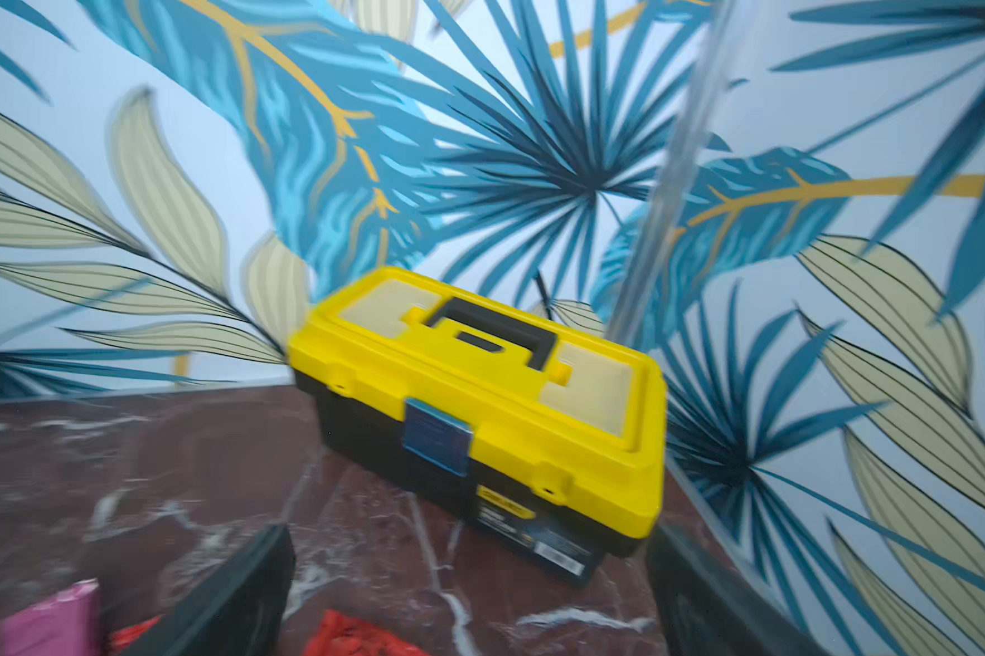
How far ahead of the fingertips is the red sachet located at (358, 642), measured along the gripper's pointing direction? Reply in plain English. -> Along the tool axis, the red sachet located at (358, 642) sits beyond the tool tip by 10.1 cm.
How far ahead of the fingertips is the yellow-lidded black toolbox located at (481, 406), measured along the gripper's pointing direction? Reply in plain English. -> Along the tool axis, the yellow-lidded black toolbox located at (481, 406) sits beyond the tool tip by 18.5 cm.
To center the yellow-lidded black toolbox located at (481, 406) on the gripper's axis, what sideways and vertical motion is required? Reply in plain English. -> The sideways and vertical offset from the gripper's axis to the yellow-lidded black toolbox located at (481, 406) is 0.8 cm to the right and 10.1 cm down.
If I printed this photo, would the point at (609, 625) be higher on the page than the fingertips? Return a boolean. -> False.
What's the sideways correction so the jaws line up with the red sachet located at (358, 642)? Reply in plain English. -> In the left-right direction, the red sachet located at (358, 642) is displaced from the claw by 8.9 cm to the left.
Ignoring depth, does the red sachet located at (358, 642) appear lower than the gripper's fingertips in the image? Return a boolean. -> True.
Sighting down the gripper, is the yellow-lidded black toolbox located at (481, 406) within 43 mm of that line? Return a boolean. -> False
